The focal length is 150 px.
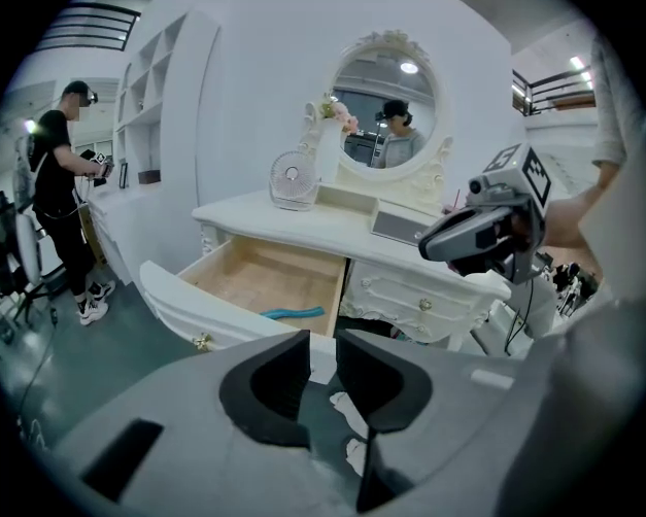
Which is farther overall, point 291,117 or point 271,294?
point 291,117

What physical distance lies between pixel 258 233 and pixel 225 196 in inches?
28.45

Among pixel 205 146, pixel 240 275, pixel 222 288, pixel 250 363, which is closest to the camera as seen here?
pixel 250 363

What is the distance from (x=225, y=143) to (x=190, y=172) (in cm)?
32.7

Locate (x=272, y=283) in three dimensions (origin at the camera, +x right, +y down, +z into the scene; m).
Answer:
(-0.130, 0.065, 0.387)

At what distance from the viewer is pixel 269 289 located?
368 millimetres

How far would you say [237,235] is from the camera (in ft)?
1.317

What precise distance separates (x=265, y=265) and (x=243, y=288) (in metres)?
0.107

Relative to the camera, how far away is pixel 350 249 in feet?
1.097

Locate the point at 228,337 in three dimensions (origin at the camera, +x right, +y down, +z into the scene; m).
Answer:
(-0.128, 0.107, 0.179)

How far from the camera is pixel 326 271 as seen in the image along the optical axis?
1.475 ft

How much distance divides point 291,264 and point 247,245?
0.487 ft

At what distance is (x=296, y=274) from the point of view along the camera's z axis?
1.419 feet

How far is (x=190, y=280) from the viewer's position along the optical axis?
0.889ft

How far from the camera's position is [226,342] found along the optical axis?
0.184m

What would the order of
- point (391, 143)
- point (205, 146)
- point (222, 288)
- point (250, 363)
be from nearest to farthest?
point (250, 363), point (222, 288), point (391, 143), point (205, 146)

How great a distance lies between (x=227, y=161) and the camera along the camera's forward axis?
0.699 metres

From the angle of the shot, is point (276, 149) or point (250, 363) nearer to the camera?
point (250, 363)

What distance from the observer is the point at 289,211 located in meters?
0.469

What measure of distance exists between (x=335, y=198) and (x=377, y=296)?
39.5 centimetres

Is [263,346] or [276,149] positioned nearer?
[263,346]

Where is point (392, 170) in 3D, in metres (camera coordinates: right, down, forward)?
(0.285, -0.363, 0.559)

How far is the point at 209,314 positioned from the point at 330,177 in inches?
22.42
